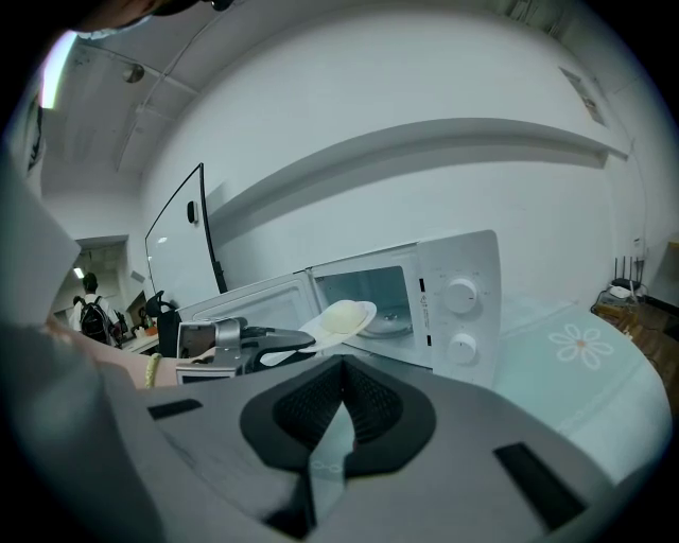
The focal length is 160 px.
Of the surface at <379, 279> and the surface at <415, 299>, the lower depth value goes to the surface at <415, 299>.
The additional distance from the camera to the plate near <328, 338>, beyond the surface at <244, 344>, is 69 mm.
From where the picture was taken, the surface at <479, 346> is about 160 mm away.
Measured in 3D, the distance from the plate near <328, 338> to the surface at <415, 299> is 158 mm.
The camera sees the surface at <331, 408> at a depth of 85 mm.
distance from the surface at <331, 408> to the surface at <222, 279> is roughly 837 mm
